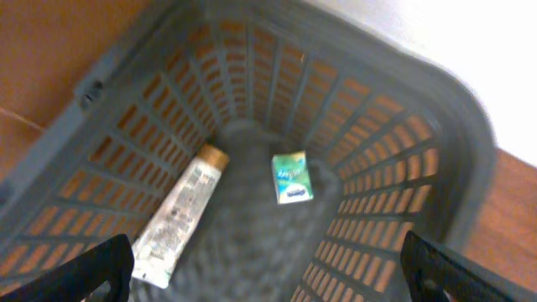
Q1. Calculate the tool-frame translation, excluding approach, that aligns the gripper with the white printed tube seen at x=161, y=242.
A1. 15.3 cm to the left, 21.2 cm down

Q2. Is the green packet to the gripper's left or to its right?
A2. Right

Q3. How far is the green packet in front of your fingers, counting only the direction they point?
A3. About 29.9 cm

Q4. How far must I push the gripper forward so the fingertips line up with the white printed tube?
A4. About 21.7 cm

